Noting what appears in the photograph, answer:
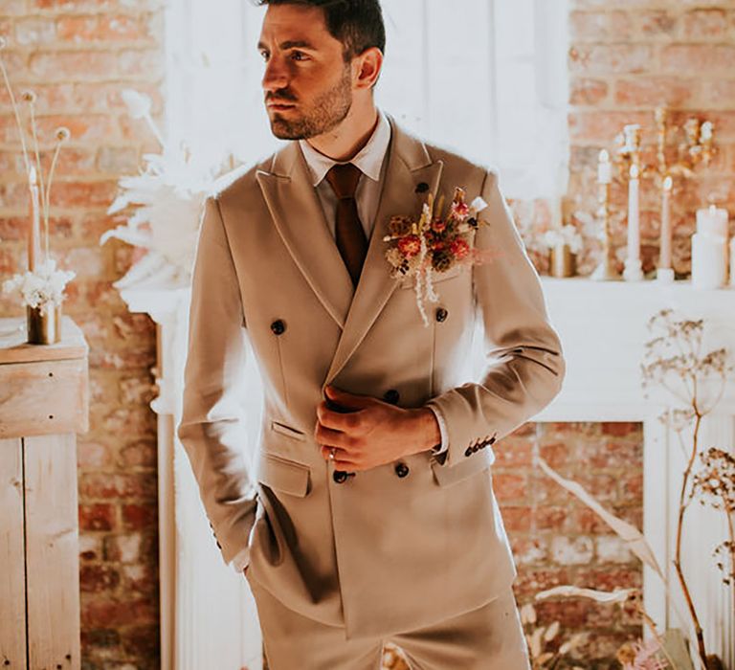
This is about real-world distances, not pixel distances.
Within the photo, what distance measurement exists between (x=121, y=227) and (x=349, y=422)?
1450 mm

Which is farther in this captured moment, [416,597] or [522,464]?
[522,464]

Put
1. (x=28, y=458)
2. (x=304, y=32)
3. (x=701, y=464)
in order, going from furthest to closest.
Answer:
(x=701, y=464) → (x=28, y=458) → (x=304, y=32)

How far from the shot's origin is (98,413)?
3.30m

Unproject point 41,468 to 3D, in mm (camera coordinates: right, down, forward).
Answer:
(-782, 320, 2736)

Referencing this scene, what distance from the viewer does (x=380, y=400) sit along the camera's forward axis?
1964mm

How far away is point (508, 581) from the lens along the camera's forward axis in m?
2.06

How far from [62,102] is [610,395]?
1734 mm

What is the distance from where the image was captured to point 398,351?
1.99 m

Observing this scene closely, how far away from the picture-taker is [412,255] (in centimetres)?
193

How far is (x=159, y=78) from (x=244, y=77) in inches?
9.9

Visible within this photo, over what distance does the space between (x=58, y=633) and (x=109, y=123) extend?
138 centimetres

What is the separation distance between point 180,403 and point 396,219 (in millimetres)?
1342

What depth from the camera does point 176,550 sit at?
10.7 ft

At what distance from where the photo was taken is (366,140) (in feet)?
6.74

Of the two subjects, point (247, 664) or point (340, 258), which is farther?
point (247, 664)

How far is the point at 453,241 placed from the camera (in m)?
1.95

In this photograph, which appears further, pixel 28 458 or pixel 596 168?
pixel 596 168

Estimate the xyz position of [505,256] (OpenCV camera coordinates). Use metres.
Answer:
(0.24, -0.14, 2.01)

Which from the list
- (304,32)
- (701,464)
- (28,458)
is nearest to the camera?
(304,32)

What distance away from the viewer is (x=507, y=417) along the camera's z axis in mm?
2012

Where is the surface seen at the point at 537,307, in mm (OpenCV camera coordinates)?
(303, -49, 2033)

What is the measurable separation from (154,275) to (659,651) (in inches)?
69.8
